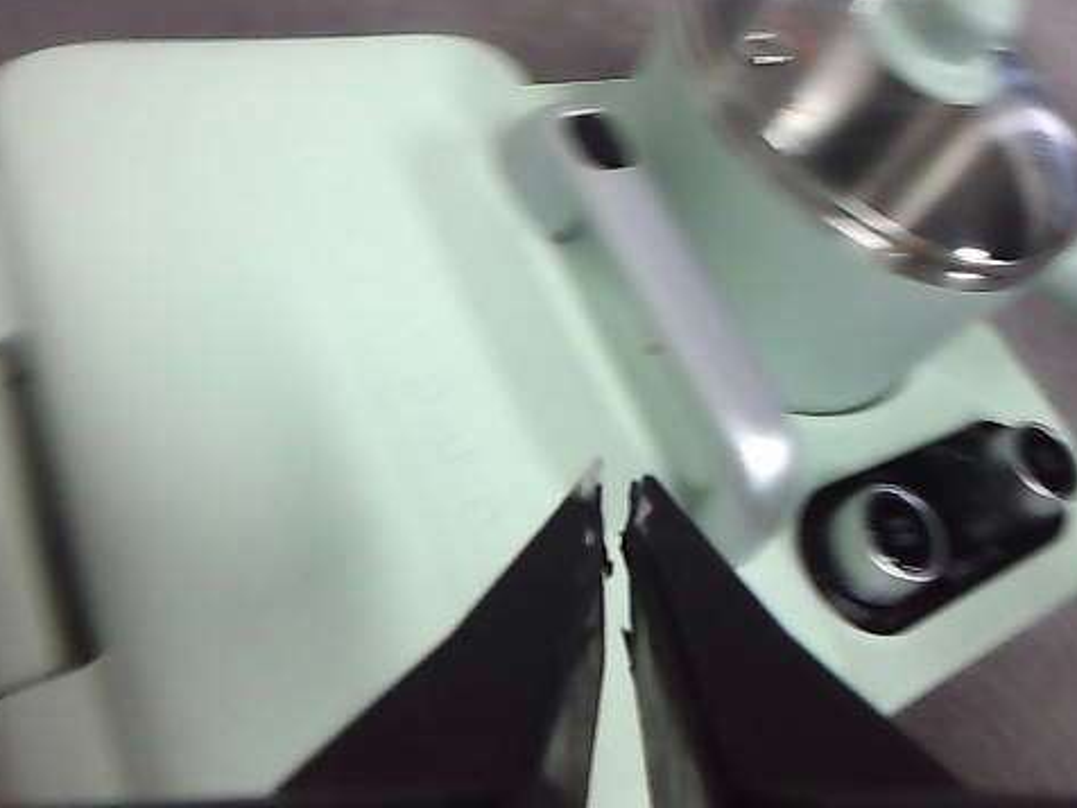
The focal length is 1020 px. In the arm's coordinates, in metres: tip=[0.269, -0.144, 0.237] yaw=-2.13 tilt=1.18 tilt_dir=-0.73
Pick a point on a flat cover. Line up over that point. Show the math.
Flat cover: pixel (261, 379)
Going straight down, the gripper lands: below the image
Offset right in the image ≈ -0.050 m
Offset up in the image ≈ 0.094 m
Image right, in the arm's axes = (cos(yaw), sin(yaw)) = (cos(-2.13), sin(-2.13)) = (-0.531, -0.848)
Image up, in the arm's axes = (-sin(yaw), cos(yaw)) = (0.848, -0.531)
Move = offset right × image right + offset up × image up = -0.050 × (-0.531, -0.848) + 0.094 × (0.848, -0.531) = (0.106, -0.008) m
New position = tip + move = (0.269, -0.144) + (0.106, -0.008) = (0.375, -0.152) m
Distance to move = √(0.106² + (-0.008)²) = 0.106 m
Lined up already (within 0.02 m)? 0.106 ≥ 0.02, so no
